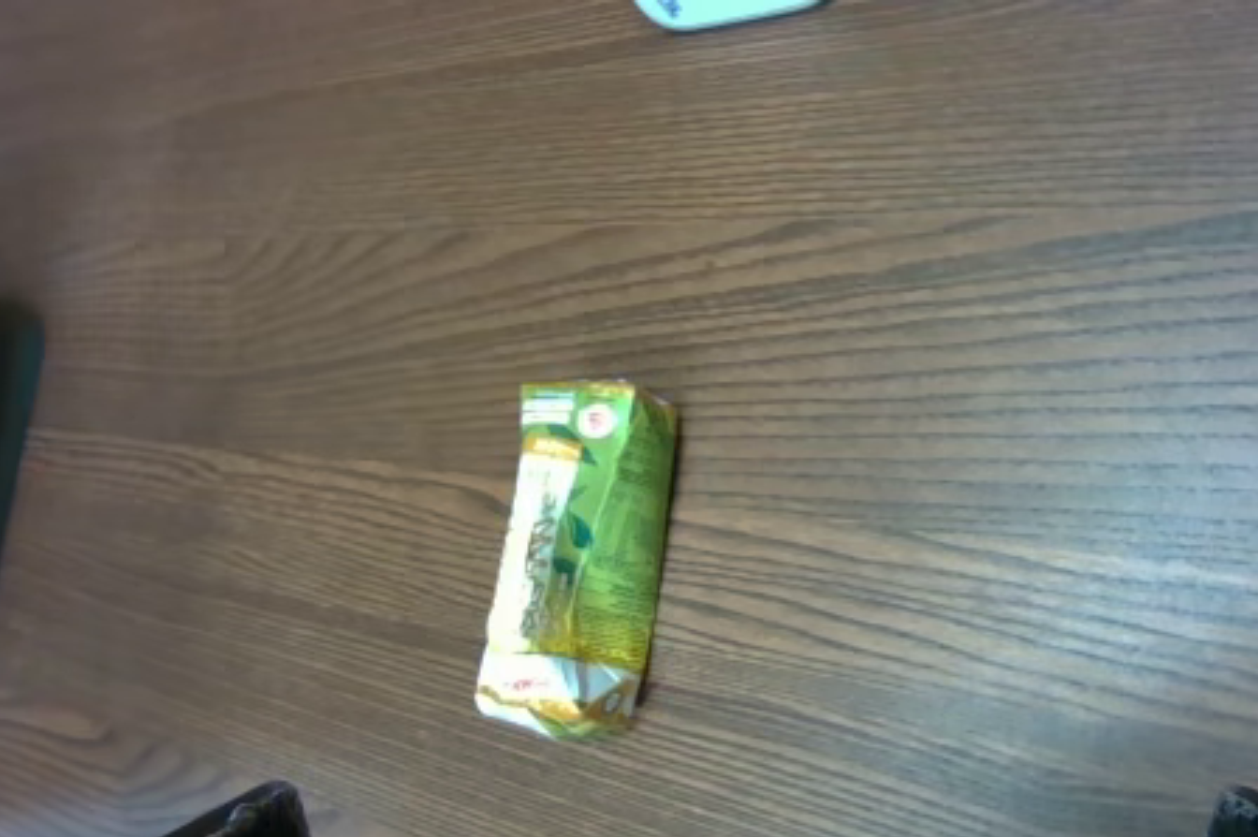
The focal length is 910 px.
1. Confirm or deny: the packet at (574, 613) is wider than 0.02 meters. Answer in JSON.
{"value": true}
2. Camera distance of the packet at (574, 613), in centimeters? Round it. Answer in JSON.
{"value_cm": 34}
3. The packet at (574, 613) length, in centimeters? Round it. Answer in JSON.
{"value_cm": 14}
